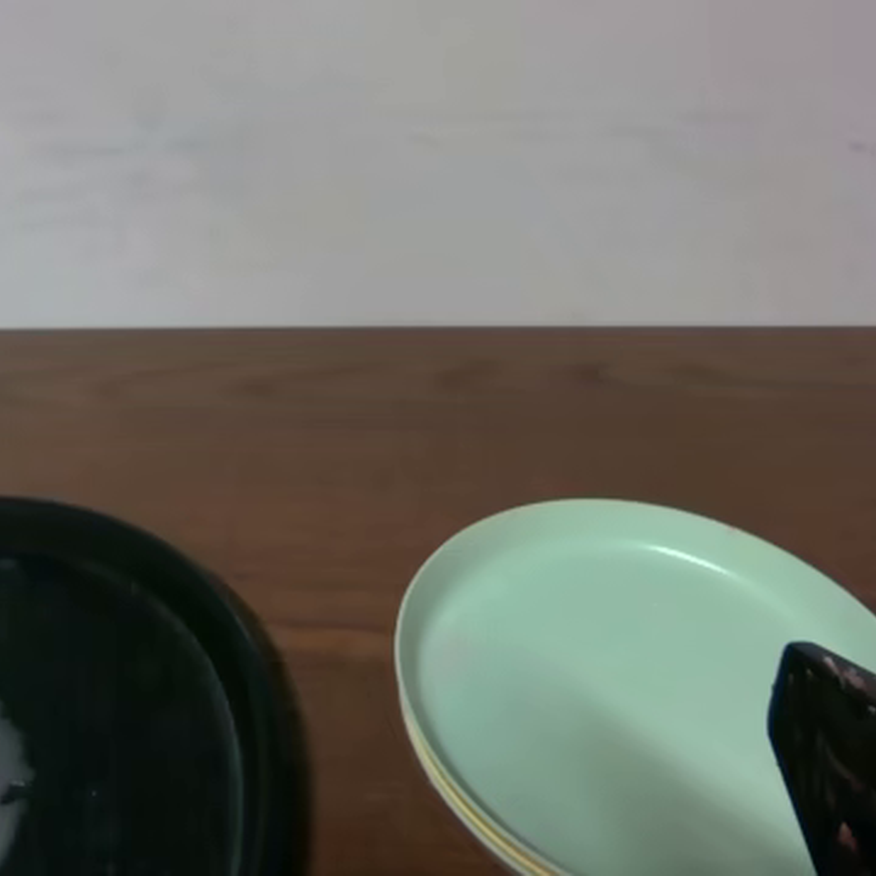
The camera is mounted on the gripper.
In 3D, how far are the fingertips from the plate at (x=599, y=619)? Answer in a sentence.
From the fingertips, the distance to the plate at (x=599, y=619) comes to 25.9 cm.
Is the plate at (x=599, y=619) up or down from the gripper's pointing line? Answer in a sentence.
In the gripper's own frame, the vertical direction toward the plate at (x=599, y=619) is down.
